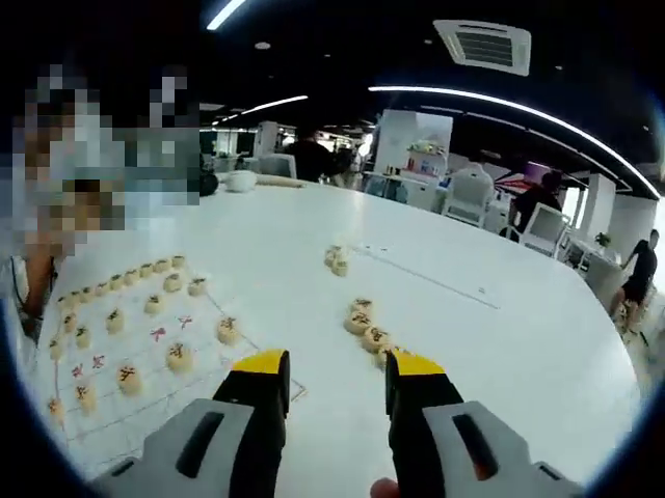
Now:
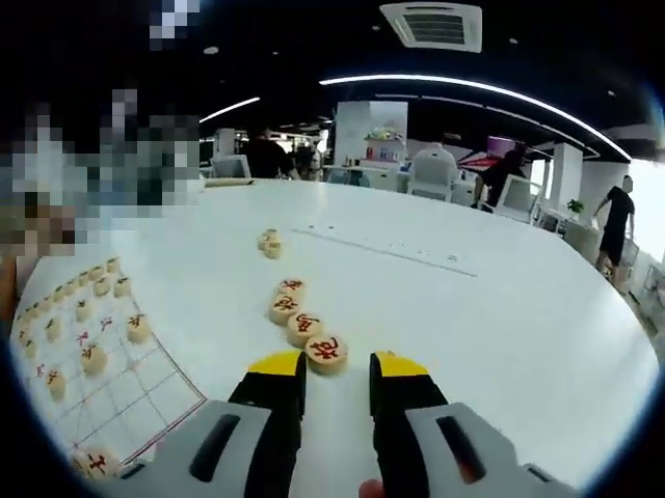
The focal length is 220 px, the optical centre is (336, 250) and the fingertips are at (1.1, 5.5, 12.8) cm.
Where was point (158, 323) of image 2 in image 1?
[247, 326]
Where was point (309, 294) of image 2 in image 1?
[375, 311]
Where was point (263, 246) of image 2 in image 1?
[330, 263]
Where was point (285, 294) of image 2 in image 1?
[359, 310]
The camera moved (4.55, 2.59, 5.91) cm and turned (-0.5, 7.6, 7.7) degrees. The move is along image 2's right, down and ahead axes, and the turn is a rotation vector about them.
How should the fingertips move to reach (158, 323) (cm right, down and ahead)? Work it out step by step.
In image 1: (247, 326)
Lens distortion: too large to triangulate
Depth ~ 13.4 cm
Right of the camera ~ -15.3 cm
Down from the camera ~ 6.2 cm
Offset = (right, down, depth) - fingertips = (-15.3, 6.2, 13.4) - (1.1, 5.5, 12.8) = (-16.4, 0.7, 0.6) cm
If I closed now, would that point be between the fingertips? no
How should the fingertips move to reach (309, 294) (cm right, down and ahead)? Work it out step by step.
In image 1: (375, 311)
Lens distortion: too large to triangulate
Depth ~ 19.9 cm
Right of the camera = (x - centre x) * depth / focal length = (309 - 336) * 19.9 / 220 = -2.4 cm
Down from the camera = (y - centre y) * depth / focal length = (294 - 250) * 19.9 / 220 = 4.0 cm
Offset = (right, down, depth) - fingertips = (-2.4, 4.0, 19.9) - (1.1, 5.5, 12.8) = (-3.5, -1.5, 7.1) cm
If I closed now, would that point be between the fingertips? no
